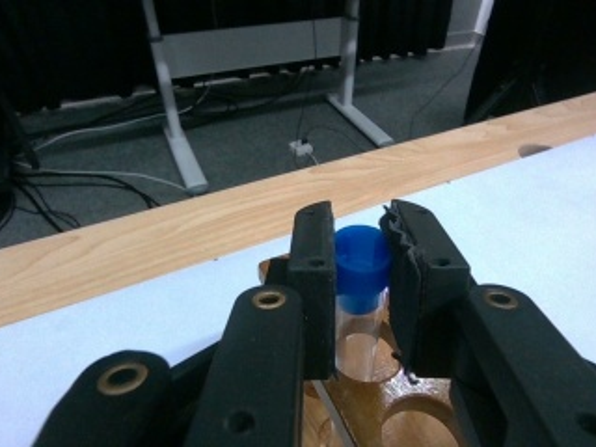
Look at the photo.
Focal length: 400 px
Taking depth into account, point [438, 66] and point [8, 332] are 2429mm apart.
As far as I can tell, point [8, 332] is 228mm from the camera.
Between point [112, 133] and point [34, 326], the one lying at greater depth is point [112, 133].
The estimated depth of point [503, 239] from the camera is 277mm.
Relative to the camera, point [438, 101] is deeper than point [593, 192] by 1557mm.
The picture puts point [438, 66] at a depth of 2245mm.
